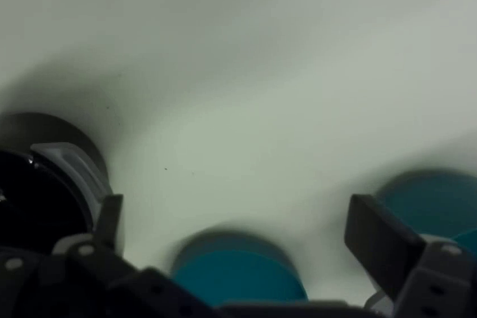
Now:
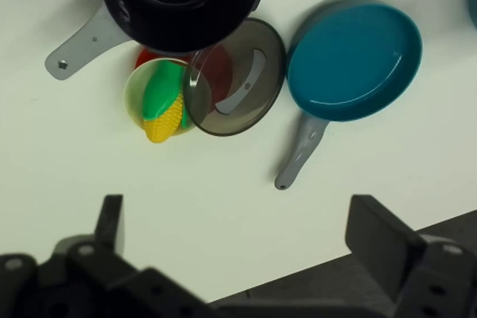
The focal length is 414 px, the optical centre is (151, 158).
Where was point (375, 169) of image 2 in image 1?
out of view
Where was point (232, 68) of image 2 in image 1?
hidden
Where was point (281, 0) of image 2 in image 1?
[159, 224]
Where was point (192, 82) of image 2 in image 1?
hidden
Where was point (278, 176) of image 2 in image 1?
out of view
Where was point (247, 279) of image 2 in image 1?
out of view
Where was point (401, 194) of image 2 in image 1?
out of view
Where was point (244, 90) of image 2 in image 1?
hidden
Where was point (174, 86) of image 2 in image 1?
hidden
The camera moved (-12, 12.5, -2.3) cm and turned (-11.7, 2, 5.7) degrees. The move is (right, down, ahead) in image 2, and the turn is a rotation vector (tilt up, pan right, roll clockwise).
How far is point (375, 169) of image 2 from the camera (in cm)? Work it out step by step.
Match in image 1: out of view, so can't triangulate
Depth ~ 47.7 cm
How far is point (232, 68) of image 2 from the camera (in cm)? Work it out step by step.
Match in image 1: hidden, so can't triangulate
Depth ~ 37.6 cm
